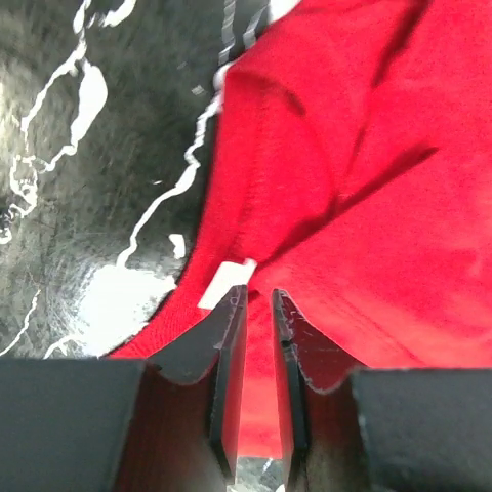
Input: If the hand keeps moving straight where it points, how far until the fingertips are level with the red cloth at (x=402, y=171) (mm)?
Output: About 70 millimeters.
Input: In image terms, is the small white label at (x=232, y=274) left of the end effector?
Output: yes
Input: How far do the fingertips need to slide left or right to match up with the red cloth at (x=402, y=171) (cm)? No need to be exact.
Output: Roughly 7 centimeters right.
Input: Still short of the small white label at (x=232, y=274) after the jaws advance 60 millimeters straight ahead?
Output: no
